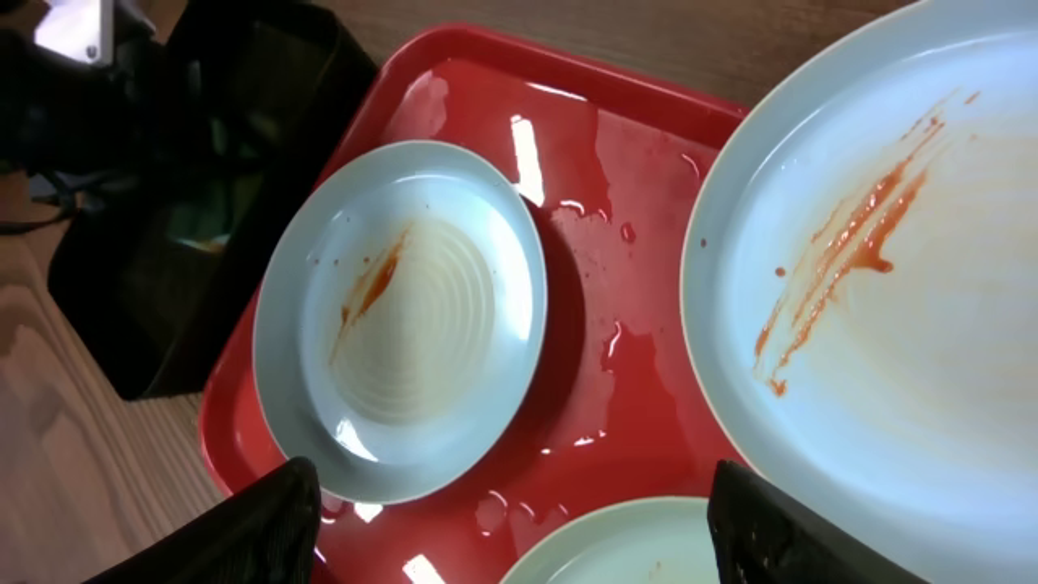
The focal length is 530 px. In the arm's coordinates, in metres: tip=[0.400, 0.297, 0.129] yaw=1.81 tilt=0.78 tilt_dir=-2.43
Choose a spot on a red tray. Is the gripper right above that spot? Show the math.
Red tray: pixel (613, 438)
Spot straight below the gripper: (651, 452)
Error right in the image ≈ -0.016 m
Error up in the image ≈ 0.005 m
Image right, in the arm's axes = (cos(yaw), sin(yaw)) = (cos(1.81), sin(1.81)) = (-0.237, 0.972)
Image up, in the arm's axes = (-sin(yaw), cos(yaw)) = (-0.972, -0.237)
Move = error right * image right + error up * image up = -0.016 * (-0.237, 0.972) + 0.005 * (-0.972, -0.237) = (-0.001, -0.017) m
New position = tip + move = (0.400, 0.297) + (-0.001, -0.017) = (0.399, 0.280) m
Distance to move = sqrt((-0.001)^2 + (-0.017)^2) = 0.017 m
Lined up (within 0.02 m)? 0.017 < 0.02, so yes
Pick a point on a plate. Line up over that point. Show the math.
Plate: pixel (401, 310)
Spot straight below the gripper: (651, 452)
Error right in the image ≈ -0.129 m
Error up in the image ≈ 0.070 m
Image right, in the arm's axes = (cos(yaw), sin(yaw)) = (cos(1.81), sin(1.81)) = (-0.237, 0.972)
Image up, in the arm's axes = (-sin(yaw), cos(yaw)) = (-0.972, -0.237)
Move = error right * image right + error up * image up = -0.129 * (-0.237, 0.972) + 0.070 * (-0.972, -0.237) = (-0.037, -0.142) m
New position = tip + move = (0.400, 0.297) + (-0.037, -0.142) = (0.363, 0.155) m
Distance to move = sqrt((-0.037)^2 + (-0.142)^2) = 0.147 m
Already lined up (within 0.02 m)? 0.147 >= 0.02, so no
